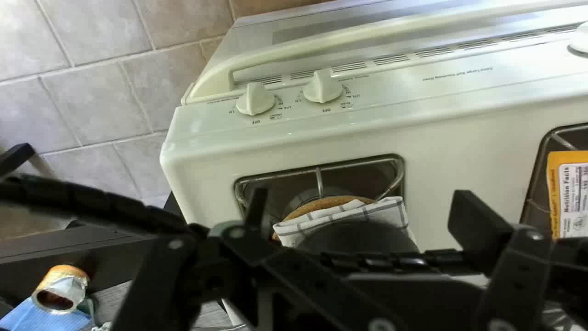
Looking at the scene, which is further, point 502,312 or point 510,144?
point 510,144

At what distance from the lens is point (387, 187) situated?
1.406 ft

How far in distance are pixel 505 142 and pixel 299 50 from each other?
292mm

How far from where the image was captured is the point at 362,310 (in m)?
0.07

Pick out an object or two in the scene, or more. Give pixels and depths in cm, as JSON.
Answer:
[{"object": "checked towel", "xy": [381, 212], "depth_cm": 36.9}]

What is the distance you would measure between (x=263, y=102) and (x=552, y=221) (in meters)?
0.35

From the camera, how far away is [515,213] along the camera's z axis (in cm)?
47.3

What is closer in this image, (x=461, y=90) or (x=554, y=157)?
(x=554, y=157)

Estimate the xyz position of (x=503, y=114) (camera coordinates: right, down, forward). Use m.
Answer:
(0.238, -0.060, 0.386)

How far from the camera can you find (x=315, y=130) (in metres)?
0.39

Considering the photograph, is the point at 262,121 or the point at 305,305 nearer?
the point at 305,305

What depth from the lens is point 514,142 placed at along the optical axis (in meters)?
0.41

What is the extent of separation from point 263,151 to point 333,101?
10.9cm

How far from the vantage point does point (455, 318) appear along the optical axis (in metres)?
0.08

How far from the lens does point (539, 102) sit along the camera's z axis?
37.9 centimetres

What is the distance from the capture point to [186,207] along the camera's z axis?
444 mm

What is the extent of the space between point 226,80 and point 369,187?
0.817 feet

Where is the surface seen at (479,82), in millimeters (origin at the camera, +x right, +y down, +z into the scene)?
(222, -101, 406)
